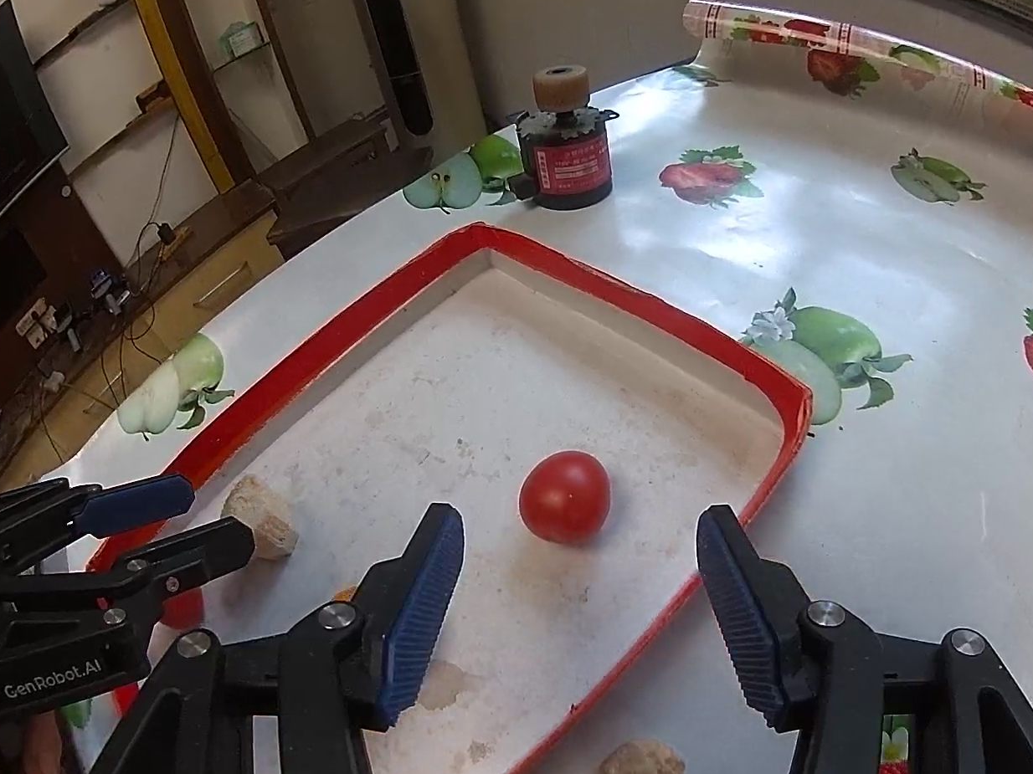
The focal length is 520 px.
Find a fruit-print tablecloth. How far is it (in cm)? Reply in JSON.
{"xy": [899, 476], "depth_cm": 18.0}
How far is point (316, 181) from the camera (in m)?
1.213
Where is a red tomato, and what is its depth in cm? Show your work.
Position in the image: (566, 497)
Opposite edges: (565, 449), (565, 545)
Size in pixels = 545 - 449 = 96 px
Real size: about 3.3 cm
Depth = focal length * real size / size in pixels = 520 * 3.3 / 96 = 17.9 cm
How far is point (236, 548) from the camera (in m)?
0.140
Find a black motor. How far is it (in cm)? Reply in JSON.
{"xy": [568, 157], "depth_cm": 29.7}
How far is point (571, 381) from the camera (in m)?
0.230
